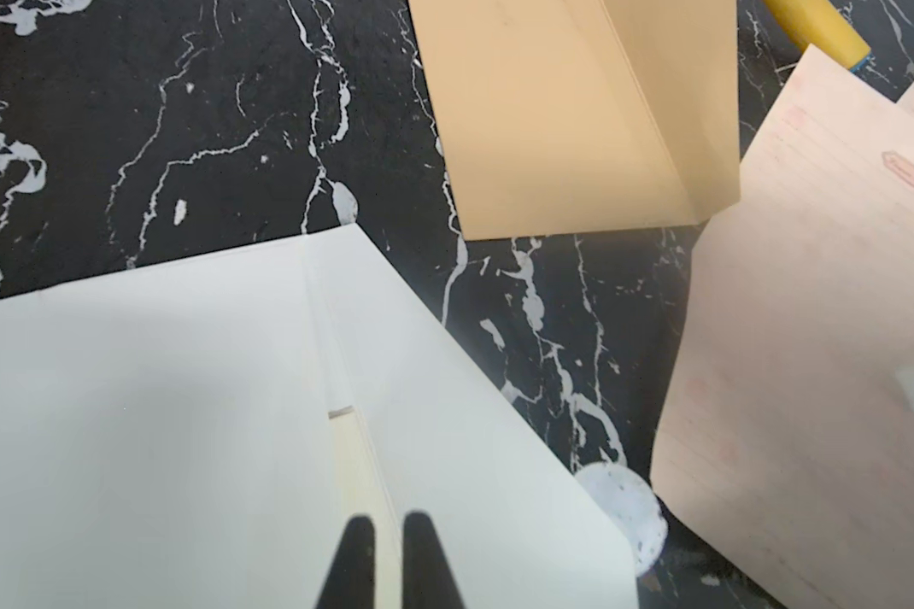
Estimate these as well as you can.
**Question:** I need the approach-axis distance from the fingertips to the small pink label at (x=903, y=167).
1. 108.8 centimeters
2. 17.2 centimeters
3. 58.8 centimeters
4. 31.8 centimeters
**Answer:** 2

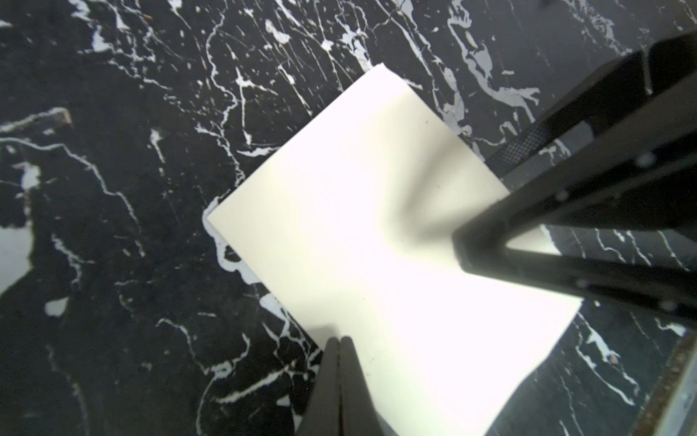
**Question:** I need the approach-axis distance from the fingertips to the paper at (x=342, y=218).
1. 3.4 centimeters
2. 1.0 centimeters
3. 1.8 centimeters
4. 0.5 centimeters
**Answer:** 1

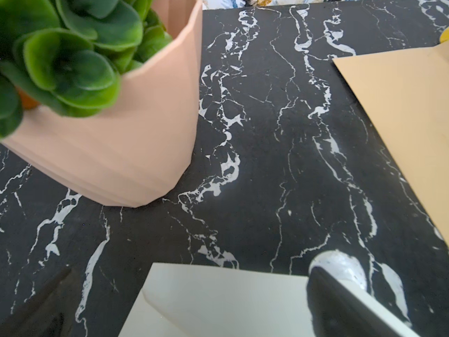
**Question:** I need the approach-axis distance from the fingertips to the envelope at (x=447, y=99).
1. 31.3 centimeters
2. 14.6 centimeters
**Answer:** 2

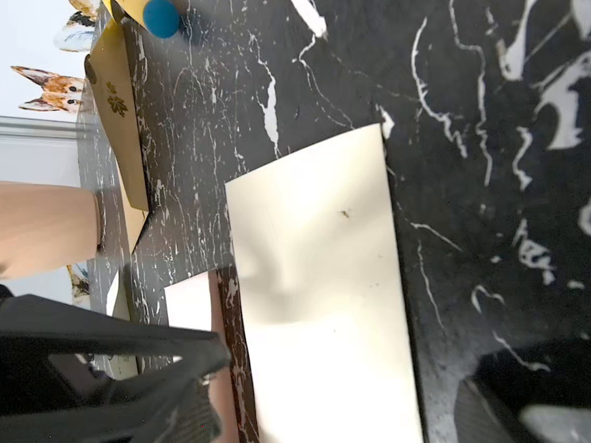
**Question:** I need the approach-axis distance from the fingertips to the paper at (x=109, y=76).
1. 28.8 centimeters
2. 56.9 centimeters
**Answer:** 1

